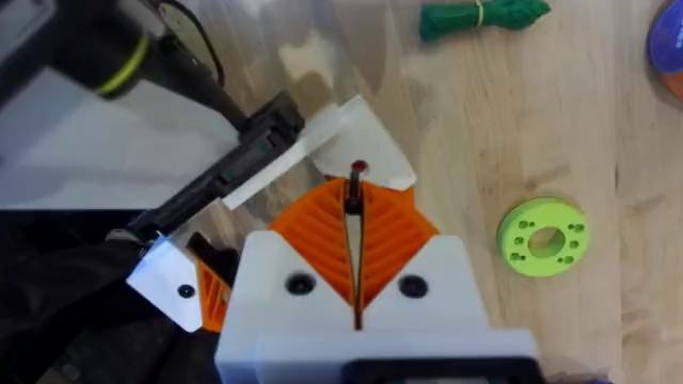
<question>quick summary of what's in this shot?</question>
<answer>A wrist-camera view of a white gripper with orange ribbed fingers over a light wooden table, with a ring-shaped part with holes, a tied bundle and another robot arm around it.</answer>
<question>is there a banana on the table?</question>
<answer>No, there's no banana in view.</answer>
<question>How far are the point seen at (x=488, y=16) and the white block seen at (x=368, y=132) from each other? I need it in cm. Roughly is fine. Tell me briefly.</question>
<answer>approx 20 centimetres</answer>
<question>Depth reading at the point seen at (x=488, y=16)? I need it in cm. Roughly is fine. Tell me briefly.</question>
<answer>Somewhere near 33 centimetres.</answer>
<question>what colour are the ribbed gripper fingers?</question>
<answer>They're orange.</answer>
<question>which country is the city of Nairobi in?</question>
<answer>Nairobi is in Kenya.</answer>
